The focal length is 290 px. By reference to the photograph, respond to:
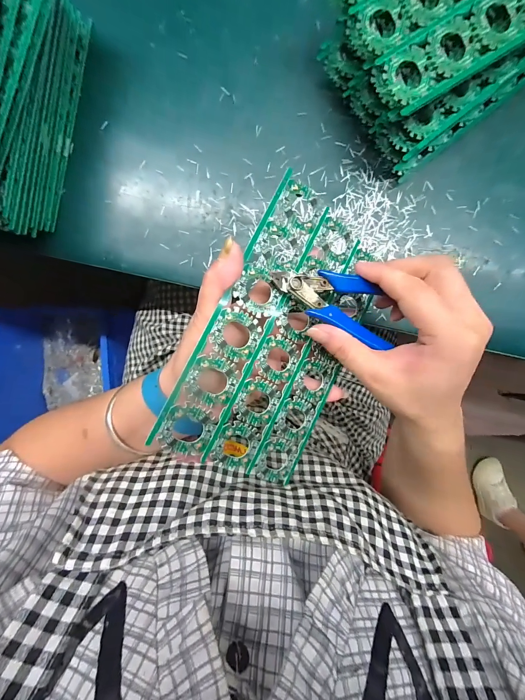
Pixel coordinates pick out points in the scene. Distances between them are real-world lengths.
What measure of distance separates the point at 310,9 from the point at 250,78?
0.078 meters

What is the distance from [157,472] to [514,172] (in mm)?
428

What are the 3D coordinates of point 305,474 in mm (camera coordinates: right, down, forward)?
(39, 112, 262)

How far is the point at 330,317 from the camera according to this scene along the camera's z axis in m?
0.202

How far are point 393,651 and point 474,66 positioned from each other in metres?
0.379

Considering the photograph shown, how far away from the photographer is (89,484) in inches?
8.36

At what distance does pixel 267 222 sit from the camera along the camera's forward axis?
196 millimetres

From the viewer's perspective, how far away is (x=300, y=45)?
0.276 m

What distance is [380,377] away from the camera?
0.199m

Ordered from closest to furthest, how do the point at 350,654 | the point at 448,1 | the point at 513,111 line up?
the point at 350,654
the point at 448,1
the point at 513,111

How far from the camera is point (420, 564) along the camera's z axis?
8.14 inches

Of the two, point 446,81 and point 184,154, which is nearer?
point 446,81

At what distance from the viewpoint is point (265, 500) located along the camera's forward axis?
8.42 inches

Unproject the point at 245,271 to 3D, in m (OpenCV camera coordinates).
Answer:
(-0.011, -0.051, 0.193)

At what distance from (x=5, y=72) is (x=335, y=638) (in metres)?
0.440

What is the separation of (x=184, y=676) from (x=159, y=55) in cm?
46.2

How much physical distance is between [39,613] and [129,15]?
18.68 inches

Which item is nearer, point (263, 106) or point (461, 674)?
point (461, 674)

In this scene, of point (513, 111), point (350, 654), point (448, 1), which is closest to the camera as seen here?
point (350, 654)

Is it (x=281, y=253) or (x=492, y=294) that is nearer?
(x=281, y=253)

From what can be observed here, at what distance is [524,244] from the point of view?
0.293 meters

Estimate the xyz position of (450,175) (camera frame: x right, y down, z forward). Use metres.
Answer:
(0.185, -0.172, 0.289)

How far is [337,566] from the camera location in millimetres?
183
